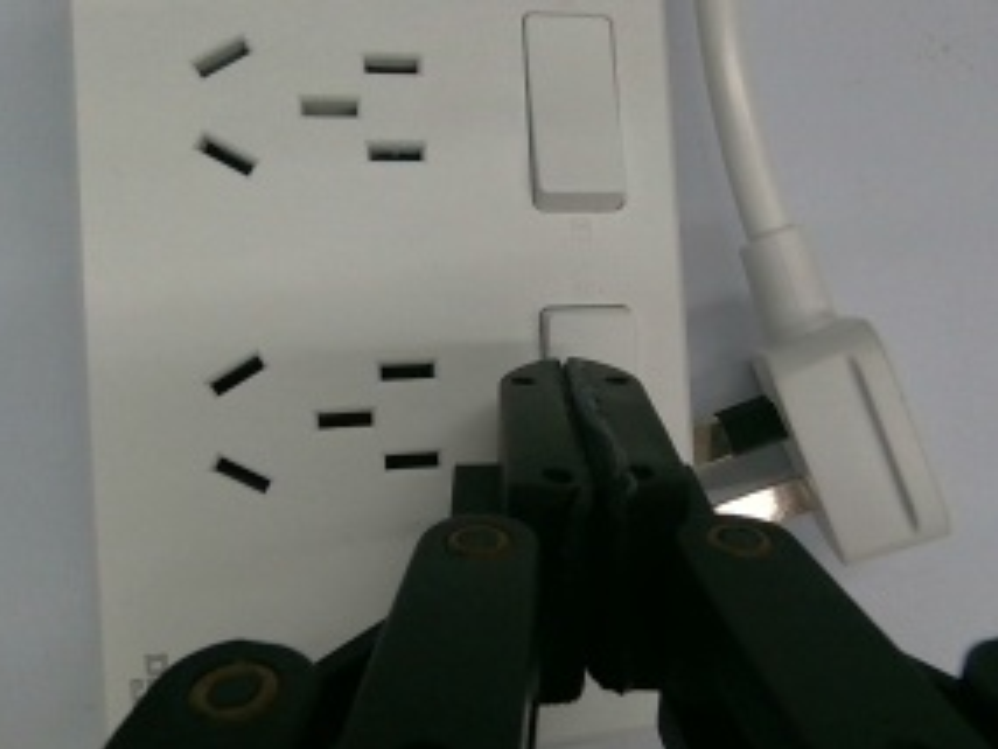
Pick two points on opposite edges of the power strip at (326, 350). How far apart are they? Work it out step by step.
Real size ≈ 8.3 cm
Edge pixels: (88, 362), (682, 334)
Apparent size = √((682 - 88)² + (362 - 334)²) = 595 px
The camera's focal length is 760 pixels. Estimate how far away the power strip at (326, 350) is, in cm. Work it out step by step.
Depth = focal length · real size / apparent size = 760 · 8.3 / 595 = 10.6 cm
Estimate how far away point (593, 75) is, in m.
0.112
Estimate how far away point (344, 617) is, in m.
0.106
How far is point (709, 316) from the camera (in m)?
0.141
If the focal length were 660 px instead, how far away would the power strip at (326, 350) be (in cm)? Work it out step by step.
Depth = focal length · real size / apparent size = 660 · 8.3 / 595 = 9.2 cm
